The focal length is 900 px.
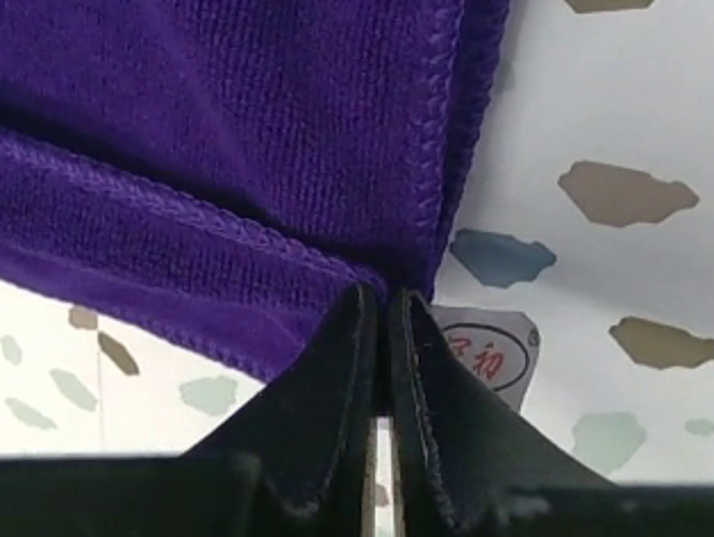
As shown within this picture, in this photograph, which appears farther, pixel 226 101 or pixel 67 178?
pixel 67 178

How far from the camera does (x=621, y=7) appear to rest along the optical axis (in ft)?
0.40

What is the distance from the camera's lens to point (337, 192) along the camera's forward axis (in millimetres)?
152

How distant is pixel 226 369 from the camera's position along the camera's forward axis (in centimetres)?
21.0

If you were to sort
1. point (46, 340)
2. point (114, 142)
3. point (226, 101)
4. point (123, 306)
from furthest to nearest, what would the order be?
point (46, 340)
point (123, 306)
point (114, 142)
point (226, 101)

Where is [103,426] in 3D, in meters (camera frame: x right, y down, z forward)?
(-0.068, 0.042, 0.247)

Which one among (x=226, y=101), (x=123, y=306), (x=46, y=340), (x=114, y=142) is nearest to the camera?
(x=226, y=101)

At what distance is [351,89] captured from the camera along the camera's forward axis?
0.464 feet

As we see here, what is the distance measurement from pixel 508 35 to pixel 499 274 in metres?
0.05

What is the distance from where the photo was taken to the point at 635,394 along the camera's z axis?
0.539 ft

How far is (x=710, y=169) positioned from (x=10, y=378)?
0.20 metres

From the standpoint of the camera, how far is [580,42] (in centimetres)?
12.8

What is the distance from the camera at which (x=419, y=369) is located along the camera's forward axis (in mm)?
106

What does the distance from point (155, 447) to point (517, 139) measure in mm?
144

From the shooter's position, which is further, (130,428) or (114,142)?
(130,428)

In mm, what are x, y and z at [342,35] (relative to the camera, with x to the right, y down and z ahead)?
(-2, -36, 137)

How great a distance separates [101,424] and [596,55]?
174 millimetres

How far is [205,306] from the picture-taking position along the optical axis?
0.596 ft

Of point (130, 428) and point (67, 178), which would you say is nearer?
point (67, 178)

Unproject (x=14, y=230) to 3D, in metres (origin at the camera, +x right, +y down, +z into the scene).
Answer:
(-0.070, -0.008, 0.186)

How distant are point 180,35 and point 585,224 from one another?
74 mm

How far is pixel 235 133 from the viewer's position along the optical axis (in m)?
0.15

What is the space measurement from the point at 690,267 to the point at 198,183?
0.09 metres
